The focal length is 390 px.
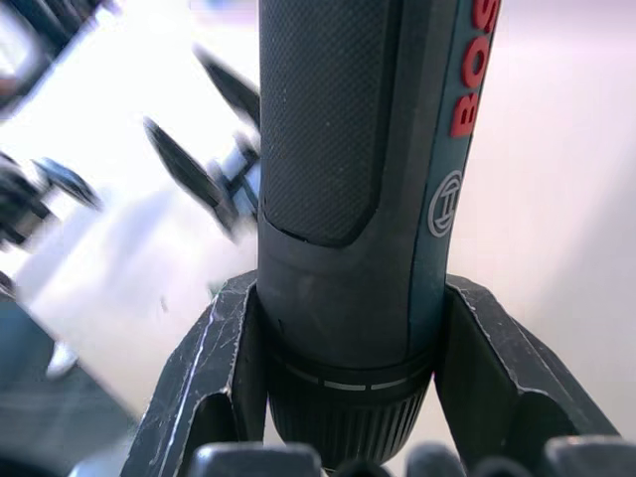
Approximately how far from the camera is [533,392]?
0.06 meters

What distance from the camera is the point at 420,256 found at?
0.207 feet

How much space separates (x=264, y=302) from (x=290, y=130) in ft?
0.11

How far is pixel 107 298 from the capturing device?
0.35 m

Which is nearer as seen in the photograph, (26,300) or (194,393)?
(194,393)

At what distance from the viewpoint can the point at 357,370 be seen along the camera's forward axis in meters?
0.07

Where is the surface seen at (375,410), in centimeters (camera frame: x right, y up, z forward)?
(1.1, -3.3, 7.3)

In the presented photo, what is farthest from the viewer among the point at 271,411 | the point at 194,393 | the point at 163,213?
the point at 163,213

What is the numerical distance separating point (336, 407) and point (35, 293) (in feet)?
1.45

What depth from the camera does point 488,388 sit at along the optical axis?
0.06 metres

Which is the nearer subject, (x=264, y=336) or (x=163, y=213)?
(x=264, y=336)

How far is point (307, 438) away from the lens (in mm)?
81

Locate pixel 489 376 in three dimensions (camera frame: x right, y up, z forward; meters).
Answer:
(0.028, -0.022, 0.063)

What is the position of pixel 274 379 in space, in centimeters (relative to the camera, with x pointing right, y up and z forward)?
(-0.9, -2.9, 7.9)

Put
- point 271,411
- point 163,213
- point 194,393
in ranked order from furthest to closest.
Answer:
point 163,213 → point 271,411 → point 194,393

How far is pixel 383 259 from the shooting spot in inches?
2.43

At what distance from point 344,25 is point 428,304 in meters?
0.05

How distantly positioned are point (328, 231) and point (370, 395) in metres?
0.03

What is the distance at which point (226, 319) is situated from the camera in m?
0.07

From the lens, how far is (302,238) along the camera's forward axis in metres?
0.06

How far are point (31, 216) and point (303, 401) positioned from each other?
0.34 meters

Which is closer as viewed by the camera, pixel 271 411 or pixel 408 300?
pixel 408 300

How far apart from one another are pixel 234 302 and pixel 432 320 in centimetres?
3.7
